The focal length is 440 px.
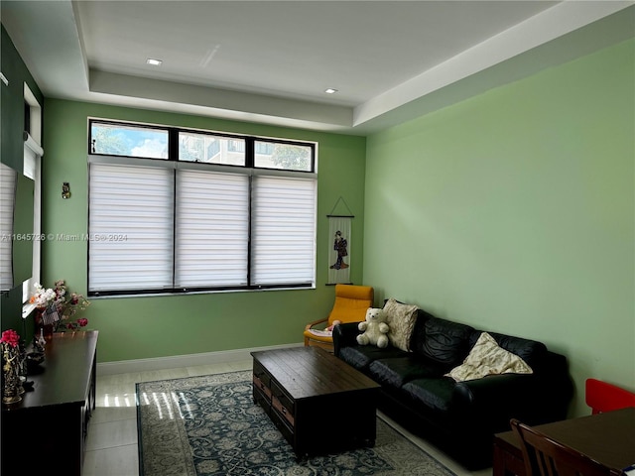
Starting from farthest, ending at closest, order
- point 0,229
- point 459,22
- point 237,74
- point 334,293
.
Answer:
point 334,293, point 237,74, point 459,22, point 0,229

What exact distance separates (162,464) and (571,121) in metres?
3.81

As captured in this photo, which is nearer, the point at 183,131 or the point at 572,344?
the point at 572,344

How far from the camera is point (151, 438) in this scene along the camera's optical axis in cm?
333

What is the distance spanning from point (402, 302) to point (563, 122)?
2.56 meters

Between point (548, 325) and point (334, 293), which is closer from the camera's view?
point (548, 325)

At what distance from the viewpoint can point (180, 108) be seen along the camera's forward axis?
479 centimetres

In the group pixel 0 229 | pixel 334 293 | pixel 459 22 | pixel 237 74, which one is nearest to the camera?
pixel 0 229

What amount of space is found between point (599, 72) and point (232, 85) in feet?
10.9

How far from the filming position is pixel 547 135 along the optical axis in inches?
138

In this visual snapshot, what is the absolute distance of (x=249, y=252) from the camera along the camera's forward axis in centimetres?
544

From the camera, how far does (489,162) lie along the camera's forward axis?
4.03 m

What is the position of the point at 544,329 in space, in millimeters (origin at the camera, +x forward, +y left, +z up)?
(3482, -1786, -723)

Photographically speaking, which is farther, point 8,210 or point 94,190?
point 94,190

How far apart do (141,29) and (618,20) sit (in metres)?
3.24

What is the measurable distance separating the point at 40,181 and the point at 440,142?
407 centimetres

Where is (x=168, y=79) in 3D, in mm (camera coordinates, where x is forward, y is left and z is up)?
(4504, 1522, 1612)

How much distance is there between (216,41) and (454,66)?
2006 mm

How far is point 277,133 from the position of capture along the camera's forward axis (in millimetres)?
5539

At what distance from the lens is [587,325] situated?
3.16 m

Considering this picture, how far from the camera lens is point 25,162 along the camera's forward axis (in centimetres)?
394

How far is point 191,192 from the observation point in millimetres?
5102

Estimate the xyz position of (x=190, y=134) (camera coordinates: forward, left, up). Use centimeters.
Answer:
(513, 148, 120)
